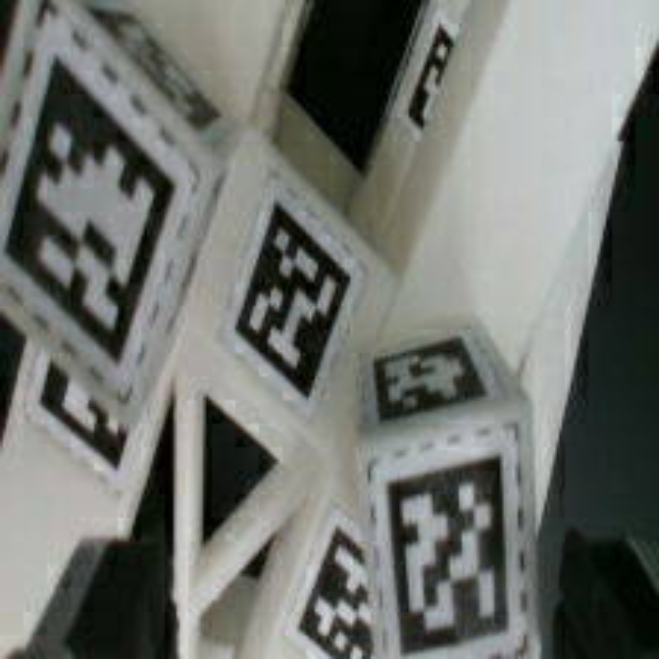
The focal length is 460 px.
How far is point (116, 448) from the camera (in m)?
0.113
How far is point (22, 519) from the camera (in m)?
0.116
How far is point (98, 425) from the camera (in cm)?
11.2
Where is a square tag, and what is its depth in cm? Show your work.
Pixel: (295, 292)
Edges: (239, 279), (350, 317)
Span in the image = sqrt((350 - 239)**2 + (317 - 279)**2) = 117 px
True span ~ 2.6 cm
Distance from the camera = focal length * true span / span in the image = 460 * 2.6 / 117 = 10.2 cm
